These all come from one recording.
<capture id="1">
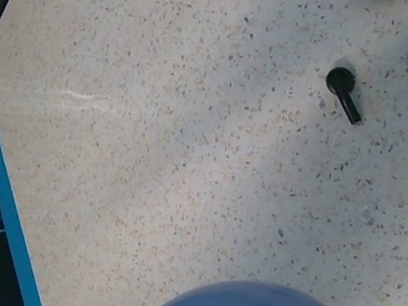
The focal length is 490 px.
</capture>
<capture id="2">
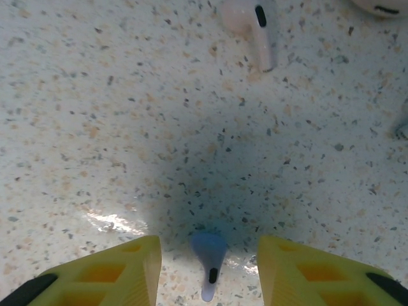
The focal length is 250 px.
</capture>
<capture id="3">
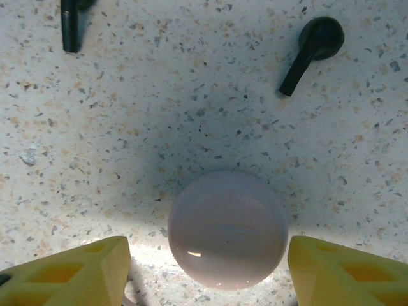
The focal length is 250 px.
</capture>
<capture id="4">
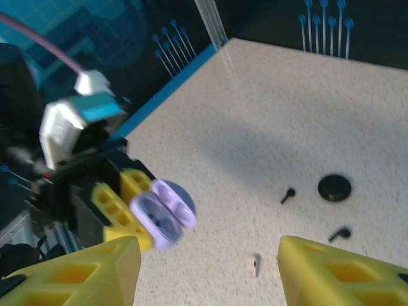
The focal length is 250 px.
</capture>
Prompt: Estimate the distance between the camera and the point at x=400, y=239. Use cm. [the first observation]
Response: The camera is 24.8 centimeters from the point at x=400, y=239.

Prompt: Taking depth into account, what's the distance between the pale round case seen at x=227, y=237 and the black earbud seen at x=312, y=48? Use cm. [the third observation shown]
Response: My estimate is 8.0 centimeters.

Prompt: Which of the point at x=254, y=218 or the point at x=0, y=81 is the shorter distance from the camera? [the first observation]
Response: It's the point at x=254, y=218.

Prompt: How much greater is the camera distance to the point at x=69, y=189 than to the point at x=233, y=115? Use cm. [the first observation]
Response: Approximately 18.5 centimeters.

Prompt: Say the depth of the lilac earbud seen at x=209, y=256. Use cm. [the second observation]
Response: It's about 10.7 centimeters away.

